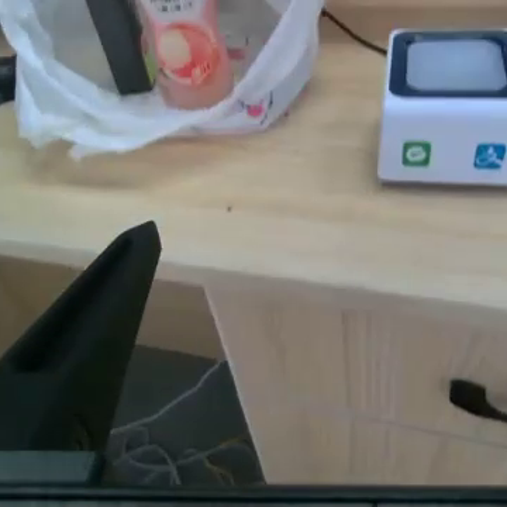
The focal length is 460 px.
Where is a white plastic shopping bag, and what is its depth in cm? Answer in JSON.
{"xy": [73, 107], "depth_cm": 35.6}
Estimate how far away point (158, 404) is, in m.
1.303
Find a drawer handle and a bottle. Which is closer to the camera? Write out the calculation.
Drawer handle: at (468, 393), depth ≈ 28.3 cm
Bottle: at (195, 78), depth ≈ 37.5 cm
Comparison: 28.3 < 37.5
Closer to the camera: drawer handle
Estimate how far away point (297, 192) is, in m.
0.332
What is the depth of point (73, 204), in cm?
34.1
